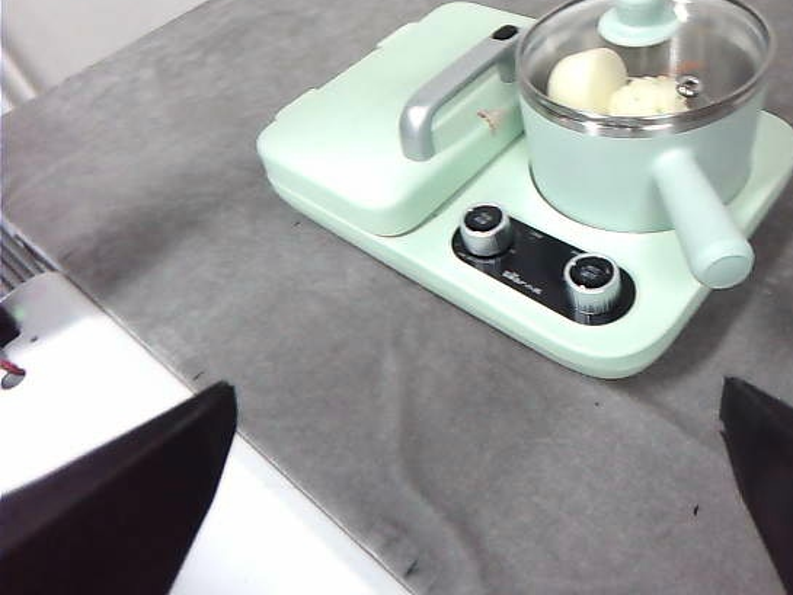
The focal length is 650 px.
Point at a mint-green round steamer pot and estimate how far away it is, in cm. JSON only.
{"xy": [658, 172], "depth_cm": 38.3}
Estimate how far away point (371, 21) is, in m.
0.815
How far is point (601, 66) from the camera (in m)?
0.436
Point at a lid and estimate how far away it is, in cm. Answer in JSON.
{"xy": [693, 35], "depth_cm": 43.0}
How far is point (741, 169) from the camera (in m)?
0.424
